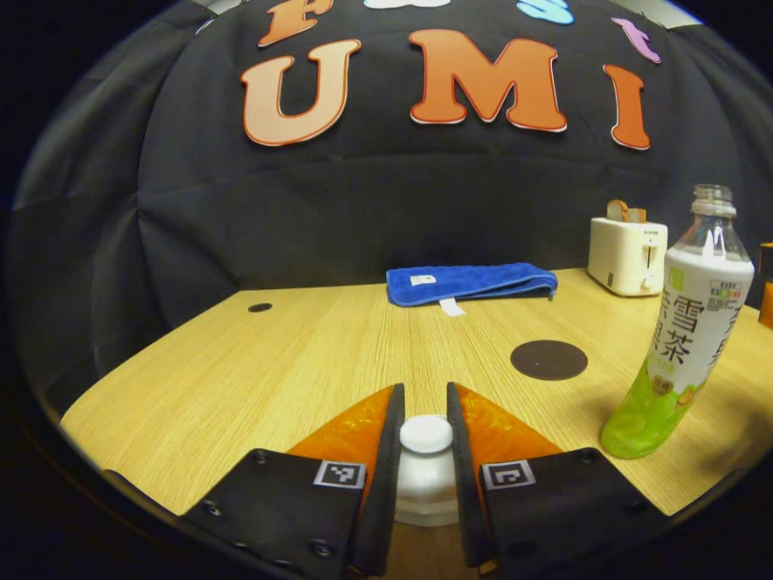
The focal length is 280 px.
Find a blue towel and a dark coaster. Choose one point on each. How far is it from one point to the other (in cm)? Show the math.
Blue towel: at (419, 286), depth ≈ 58.3 cm
Dark coaster: at (551, 360), depth ≈ 30.6 cm
Difference in the image plane ≈ 19.0 cm
Depth difference = 58.3 - 30.6 = 27.7 cm
Total distance = √(difference in the image plane² + depth difference²) = √(19.0² + 27.7²) = 33.6 cm
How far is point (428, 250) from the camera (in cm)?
63.8
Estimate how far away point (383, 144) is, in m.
0.547
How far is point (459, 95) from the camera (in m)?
0.506
